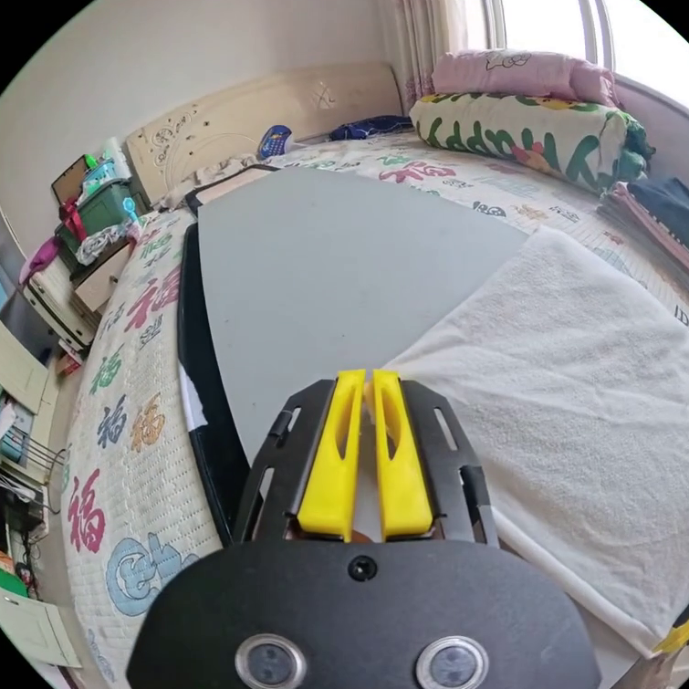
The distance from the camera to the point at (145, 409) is 14 in.
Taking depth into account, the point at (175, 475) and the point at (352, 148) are 73 in apart.
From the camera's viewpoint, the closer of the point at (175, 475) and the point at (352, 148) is the point at (175, 475).
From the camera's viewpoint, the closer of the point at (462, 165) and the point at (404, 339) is the point at (404, 339).
